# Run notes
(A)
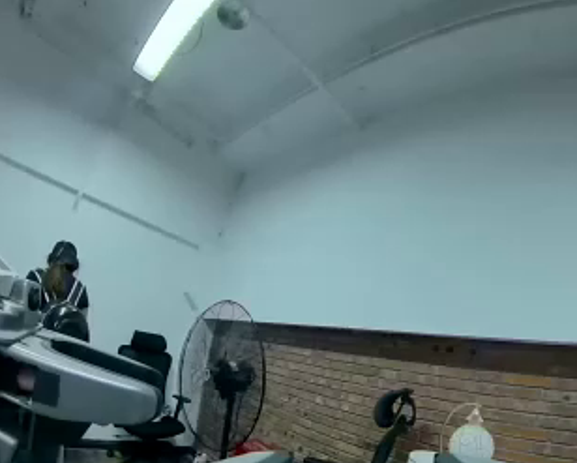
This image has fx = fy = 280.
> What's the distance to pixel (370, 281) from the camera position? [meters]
1.5 metres.
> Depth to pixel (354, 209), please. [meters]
1.9 metres.
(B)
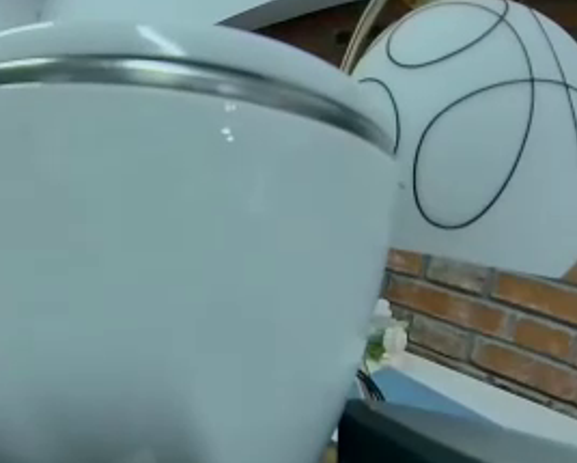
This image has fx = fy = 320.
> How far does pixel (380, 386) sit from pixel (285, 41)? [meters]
0.8 metres.
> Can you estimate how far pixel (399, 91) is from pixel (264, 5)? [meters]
0.7 metres.
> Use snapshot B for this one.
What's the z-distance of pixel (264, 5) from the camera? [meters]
0.7 metres.
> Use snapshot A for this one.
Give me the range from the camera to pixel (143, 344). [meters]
2.4 metres.
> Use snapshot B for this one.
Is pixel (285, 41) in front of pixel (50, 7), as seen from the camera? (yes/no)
Yes.
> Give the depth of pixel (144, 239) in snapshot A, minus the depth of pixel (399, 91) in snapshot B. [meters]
2.7 metres.
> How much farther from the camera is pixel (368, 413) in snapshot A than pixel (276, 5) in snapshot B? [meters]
0.6 metres.
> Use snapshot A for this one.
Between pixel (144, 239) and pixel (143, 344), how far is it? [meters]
1.0 metres.
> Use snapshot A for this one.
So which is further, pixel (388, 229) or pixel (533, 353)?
Pixel (388, 229).
